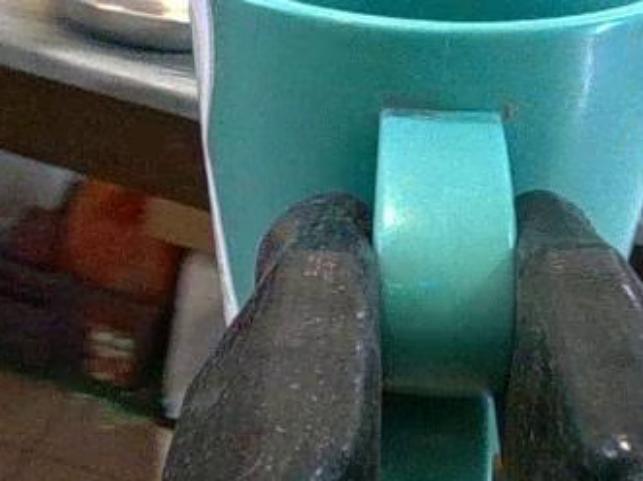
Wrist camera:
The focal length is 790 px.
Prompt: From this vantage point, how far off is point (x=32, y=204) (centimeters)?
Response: 118.6 cm.

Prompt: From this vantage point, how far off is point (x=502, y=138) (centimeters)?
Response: 8.8 cm.

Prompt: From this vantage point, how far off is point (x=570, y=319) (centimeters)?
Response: 6.8 cm.

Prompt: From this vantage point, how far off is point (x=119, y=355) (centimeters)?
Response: 123.0 cm.

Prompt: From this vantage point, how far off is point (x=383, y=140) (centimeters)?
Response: 8.9 cm.

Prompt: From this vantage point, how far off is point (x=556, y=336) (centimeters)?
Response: 6.7 cm.

